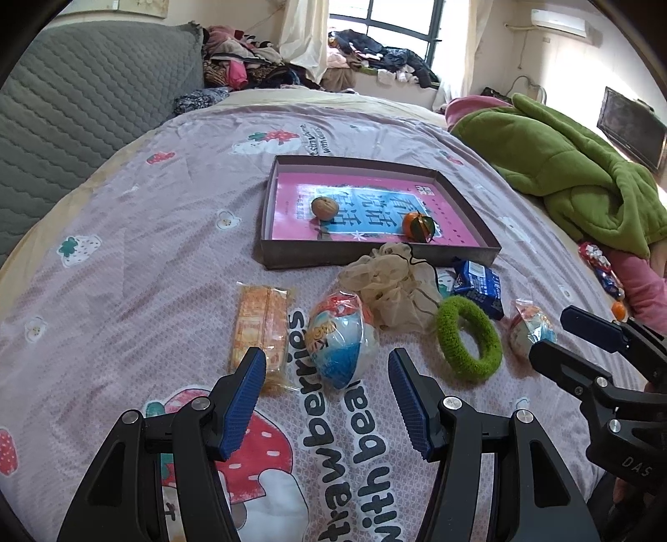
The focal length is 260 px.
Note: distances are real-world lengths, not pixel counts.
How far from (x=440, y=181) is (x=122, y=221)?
53.0 cm

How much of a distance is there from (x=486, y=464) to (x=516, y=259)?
305 mm

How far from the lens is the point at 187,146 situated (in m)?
0.45

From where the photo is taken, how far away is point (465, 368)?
0.545 feet

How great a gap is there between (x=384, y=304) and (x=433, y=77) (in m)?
3.23

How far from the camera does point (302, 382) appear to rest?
0.18 metres

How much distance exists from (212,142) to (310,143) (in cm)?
22.1

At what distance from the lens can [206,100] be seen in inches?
34.06

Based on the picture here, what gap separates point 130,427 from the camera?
5.4 cm

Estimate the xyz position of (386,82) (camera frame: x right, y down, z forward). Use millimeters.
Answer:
(601, -2131, 2032)

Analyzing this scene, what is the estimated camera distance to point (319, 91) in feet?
4.00

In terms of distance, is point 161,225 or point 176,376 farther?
point 161,225

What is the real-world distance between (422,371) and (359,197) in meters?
0.27

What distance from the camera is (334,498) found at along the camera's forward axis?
0.382 ft

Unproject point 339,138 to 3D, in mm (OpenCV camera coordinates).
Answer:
(24, -349, 537)

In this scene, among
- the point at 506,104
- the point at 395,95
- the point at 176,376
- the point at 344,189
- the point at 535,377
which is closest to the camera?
the point at 176,376

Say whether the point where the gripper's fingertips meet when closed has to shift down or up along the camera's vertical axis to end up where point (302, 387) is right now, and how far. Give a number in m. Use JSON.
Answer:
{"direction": "down", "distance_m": 0.039}

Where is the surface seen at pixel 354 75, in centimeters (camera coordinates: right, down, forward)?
(25.2, -214.3, 196.4)

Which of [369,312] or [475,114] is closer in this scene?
[369,312]

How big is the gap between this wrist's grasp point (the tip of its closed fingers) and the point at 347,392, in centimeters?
6.4

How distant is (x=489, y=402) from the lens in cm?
16.6

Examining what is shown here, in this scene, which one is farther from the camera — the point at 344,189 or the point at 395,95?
the point at 395,95

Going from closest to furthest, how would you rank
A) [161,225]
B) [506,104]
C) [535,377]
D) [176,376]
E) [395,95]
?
1. [176,376]
2. [535,377]
3. [161,225]
4. [506,104]
5. [395,95]

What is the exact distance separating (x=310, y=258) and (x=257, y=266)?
0.05 metres

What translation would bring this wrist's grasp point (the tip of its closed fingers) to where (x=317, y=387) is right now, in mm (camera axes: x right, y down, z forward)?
(-9, 39, 47)

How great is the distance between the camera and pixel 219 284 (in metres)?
0.22

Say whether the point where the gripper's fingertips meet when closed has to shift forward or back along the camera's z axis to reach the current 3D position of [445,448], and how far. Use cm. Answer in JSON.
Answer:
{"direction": "back", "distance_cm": 7.0}
